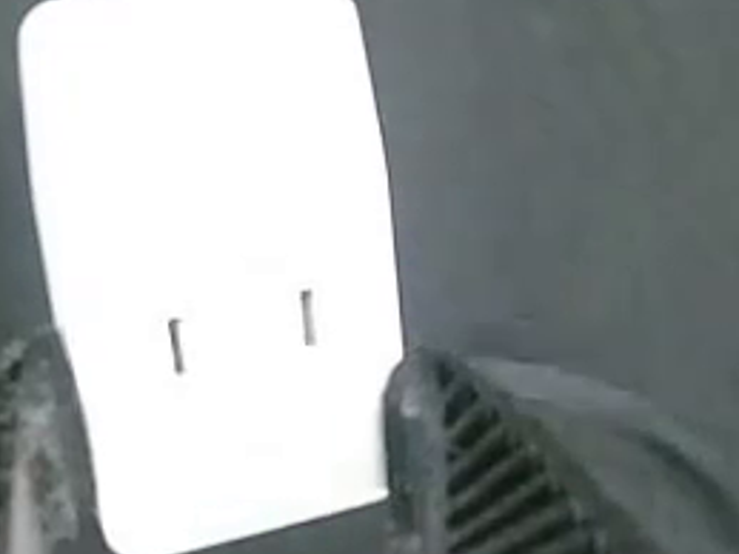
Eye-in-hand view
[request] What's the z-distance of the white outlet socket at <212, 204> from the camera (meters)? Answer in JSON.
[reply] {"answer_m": 0.123}
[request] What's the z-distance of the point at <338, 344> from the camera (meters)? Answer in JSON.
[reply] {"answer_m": 0.129}
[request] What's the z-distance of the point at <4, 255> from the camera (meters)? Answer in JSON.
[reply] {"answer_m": 0.177}
